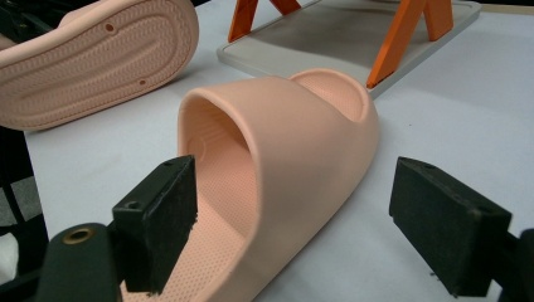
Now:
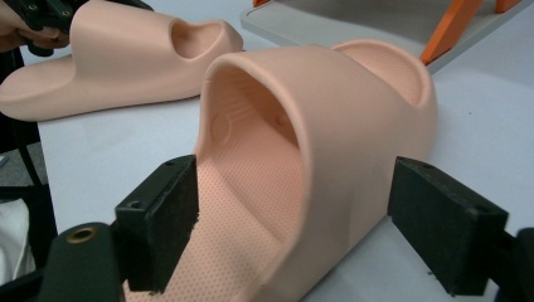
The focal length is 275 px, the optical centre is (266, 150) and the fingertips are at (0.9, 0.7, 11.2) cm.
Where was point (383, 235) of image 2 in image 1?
[338, 230]
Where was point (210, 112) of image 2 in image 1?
[186, 136]
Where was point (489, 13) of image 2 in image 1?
[424, 41]
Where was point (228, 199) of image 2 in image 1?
[204, 208]
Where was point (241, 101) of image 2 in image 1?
[213, 125]
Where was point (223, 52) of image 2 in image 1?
[194, 87]
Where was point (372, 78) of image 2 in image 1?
[315, 101]
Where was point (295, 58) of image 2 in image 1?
[250, 88]
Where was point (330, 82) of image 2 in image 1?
[278, 106]
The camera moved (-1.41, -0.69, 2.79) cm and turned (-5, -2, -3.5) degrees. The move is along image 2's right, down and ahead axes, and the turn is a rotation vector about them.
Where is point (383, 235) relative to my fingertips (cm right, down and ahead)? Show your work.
In image 1: (338, 230)
Lens distortion: small
Without the rotation = (338, 230) rotated by (5, 2, 3.5) degrees = (342, 210)
Parallax in x = 342 - 383 = -41 px
Pixels from centre = 342 - 266 = 76 px
Depth = (focal length * move right - pixels from centre * move ahead) / parallax = (275 * (-1.41) - 76 * 2.79) / (-41) = (-387.75 - 212.04) / (-41) = -599.79 / (-41) = 14.6 cm
Right of the camera = (x - centre x) * depth / focal length = (383 - 266) * 14.6 / 275 = 6.2 cm
Down from the camera = (y - centre y) * depth / focal length = (235 - 150) * 14.6 / 275 = 4.5 cm
From the fingertips = (right, down, depth) - fingertips = (6.2, 4.5, 14.6) - (0.9, 0.7, 11.2) = (5.3, 3.8, 3.4) cm
Between the fingers? no
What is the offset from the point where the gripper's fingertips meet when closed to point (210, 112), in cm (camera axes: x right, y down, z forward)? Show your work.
In image 1: (186, 136)
Lens distortion: small
Without the rotation = (186, 136) rotated by (5, 2, 3.5) degrees = (197, 107)
Parallax in x = 197 - 210 = -13 px
Pixels from centre = 197 - 266 = -69 px
Depth = (focal length * move right - pixels from centre * move ahead) / parallax = (275 * (-1.41) - (-69) * 2.79) / (-13) = (-387.75 - (-192.51)) / (-13) = -195.24 / (-13) = 15.0 cm
Right of the camera = (x - centre x) * depth / focal length = (210 - 266) * 15.0 / 275 = -3.1 cm
Down from the camera = (y - centre y) * depth / focal length = (112 - 150) * 15.0 / 275 = -2.1 cm
From the fingertips = (right, down, depth) - fingertips = (-3.1, -2.1, 15.0) - (0.9, 0.7, 11.2) = (-4.0, -2.8, 3.8) cm
Between the fingers? no
